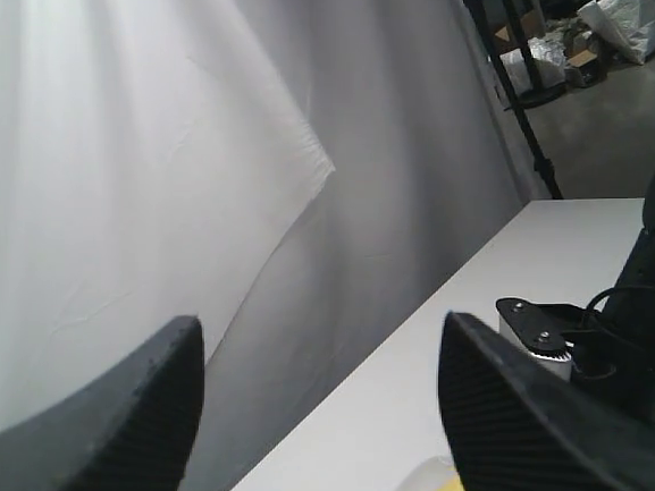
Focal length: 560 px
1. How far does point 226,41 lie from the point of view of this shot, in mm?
739 mm or so.
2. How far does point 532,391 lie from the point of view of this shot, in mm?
85 mm or so.
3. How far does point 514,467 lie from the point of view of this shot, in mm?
85 mm or so.
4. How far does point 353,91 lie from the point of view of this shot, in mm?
863 mm or so.
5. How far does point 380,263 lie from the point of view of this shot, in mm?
941 mm or so.
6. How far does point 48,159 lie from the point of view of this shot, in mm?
679 mm or so.
